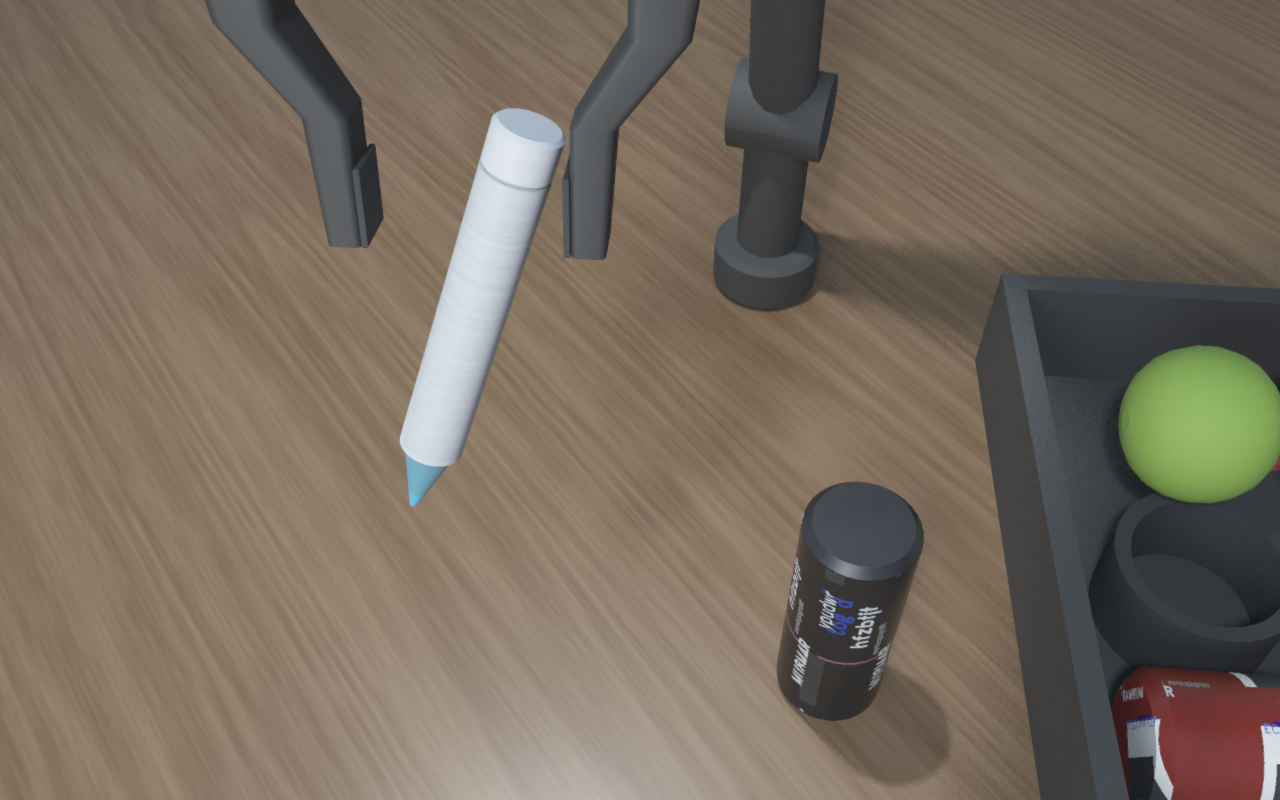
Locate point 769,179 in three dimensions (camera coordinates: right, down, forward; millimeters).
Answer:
(80, -136, 739)

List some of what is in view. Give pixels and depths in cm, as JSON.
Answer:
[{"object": "can", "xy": [846, 597], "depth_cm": 51.8}, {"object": "marker", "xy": [479, 290], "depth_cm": 27.1}]

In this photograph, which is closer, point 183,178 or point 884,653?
point 884,653

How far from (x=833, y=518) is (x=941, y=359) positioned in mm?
285

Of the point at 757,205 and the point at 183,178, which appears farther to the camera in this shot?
the point at 183,178

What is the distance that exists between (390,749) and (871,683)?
238 millimetres

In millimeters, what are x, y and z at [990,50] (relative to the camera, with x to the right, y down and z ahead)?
(297, -297, 1017)

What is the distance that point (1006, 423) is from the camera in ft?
2.244

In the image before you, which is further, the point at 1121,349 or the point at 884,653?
the point at 1121,349

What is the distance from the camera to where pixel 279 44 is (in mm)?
241

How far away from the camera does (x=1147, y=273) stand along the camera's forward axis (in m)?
0.829

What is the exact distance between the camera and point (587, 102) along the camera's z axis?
246 millimetres

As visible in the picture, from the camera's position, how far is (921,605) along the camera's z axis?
2.130 ft

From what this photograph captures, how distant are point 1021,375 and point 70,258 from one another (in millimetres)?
637

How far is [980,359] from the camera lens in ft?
2.486

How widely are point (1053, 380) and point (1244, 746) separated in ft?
0.944

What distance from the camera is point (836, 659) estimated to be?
1.822ft

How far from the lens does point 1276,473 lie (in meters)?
0.708
